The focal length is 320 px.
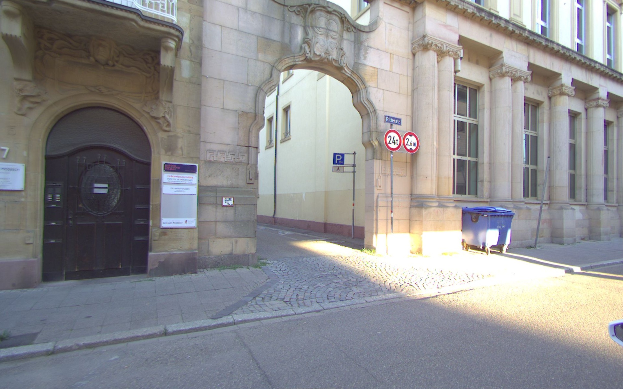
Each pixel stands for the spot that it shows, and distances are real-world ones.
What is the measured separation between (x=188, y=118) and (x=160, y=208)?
175 cm

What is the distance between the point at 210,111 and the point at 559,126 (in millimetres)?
13178

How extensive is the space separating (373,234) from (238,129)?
4.46 meters

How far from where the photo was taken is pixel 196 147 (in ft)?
21.3

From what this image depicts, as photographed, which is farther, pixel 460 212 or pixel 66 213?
pixel 460 212

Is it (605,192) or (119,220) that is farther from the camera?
(605,192)

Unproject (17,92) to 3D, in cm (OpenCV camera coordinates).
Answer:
(-458, -155, 494)

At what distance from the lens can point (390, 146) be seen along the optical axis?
875 centimetres

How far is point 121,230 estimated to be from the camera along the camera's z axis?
5.96 meters

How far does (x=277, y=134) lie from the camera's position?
1867 centimetres

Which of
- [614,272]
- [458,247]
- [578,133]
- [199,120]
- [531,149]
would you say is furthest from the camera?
[578,133]

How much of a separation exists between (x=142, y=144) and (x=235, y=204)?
2.10m

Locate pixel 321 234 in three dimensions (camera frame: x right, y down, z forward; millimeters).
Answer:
(288, 1401, 12462)

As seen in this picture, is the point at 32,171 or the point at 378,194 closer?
the point at 32,171

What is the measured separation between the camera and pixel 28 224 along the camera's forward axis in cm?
512

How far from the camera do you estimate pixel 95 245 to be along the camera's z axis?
5771 mm

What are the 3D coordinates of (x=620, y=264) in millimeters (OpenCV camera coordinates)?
(8167, 1736, 8517)

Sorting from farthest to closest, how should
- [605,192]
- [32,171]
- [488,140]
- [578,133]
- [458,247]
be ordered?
[605,192]
[578,133]
[488,140]
[458,247]
[32,171]

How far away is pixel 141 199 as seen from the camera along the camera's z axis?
239 inches

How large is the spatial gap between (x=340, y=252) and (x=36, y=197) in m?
6.44

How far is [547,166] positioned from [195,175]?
13395 mm

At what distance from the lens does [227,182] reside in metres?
6.90

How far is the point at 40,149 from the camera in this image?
5326mm
